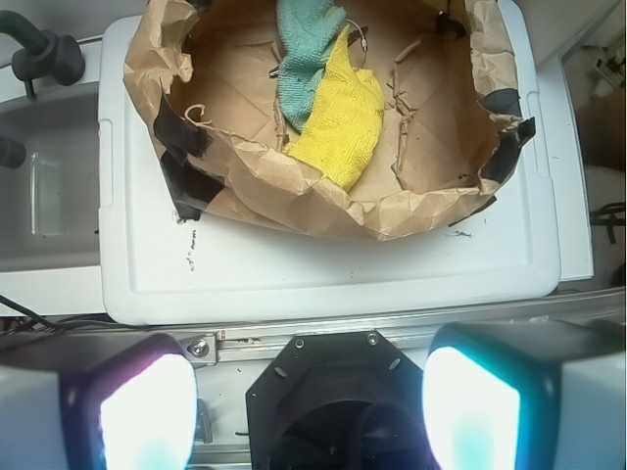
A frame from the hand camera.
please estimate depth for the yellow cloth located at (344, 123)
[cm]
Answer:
Around 25.1 centimeters.
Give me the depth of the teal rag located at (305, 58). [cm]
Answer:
Around 26.0 centimeters.
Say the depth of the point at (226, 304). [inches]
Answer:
Around 10.9 inches.
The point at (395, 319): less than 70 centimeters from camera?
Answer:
Yep.
